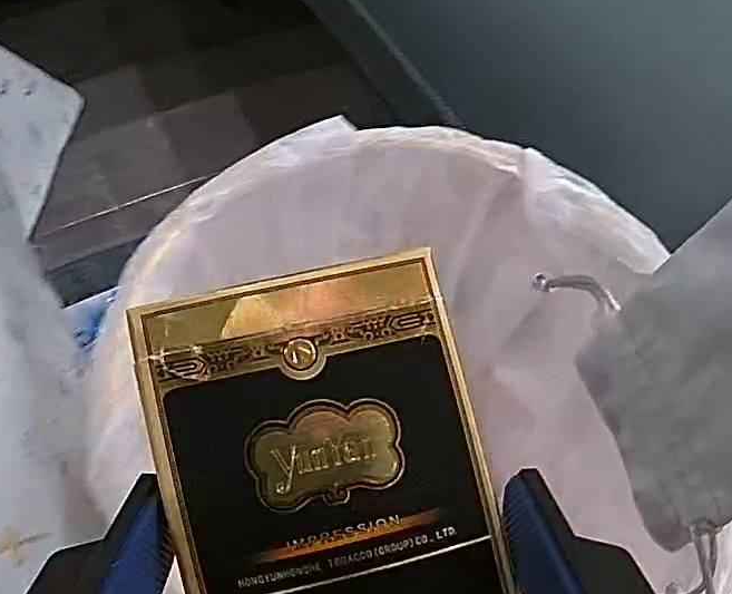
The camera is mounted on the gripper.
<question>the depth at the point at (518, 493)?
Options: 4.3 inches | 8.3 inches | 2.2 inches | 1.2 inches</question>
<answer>4.3 inches</answer>
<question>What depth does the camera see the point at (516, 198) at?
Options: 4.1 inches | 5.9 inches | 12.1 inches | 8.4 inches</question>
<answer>12.1 inches</answer>
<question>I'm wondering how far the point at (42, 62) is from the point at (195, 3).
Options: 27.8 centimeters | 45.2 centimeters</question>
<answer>27.8 centimeters</answer>
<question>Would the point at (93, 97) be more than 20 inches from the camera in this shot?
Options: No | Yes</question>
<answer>Yes</answer>
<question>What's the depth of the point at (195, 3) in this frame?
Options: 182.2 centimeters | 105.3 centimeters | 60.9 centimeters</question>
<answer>105.3 centimeters</answer>
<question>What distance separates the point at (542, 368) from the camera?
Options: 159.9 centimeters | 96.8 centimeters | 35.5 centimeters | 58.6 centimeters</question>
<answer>35.5 centimeters</answer>
